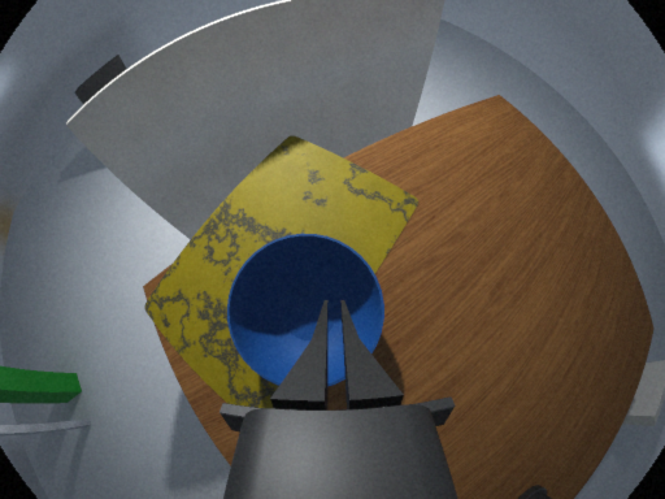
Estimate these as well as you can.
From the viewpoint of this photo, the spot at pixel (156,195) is 53cm away.
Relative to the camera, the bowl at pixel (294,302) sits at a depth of 32cm.
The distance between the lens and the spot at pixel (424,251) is 35cm.
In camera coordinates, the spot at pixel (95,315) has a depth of 95cm.
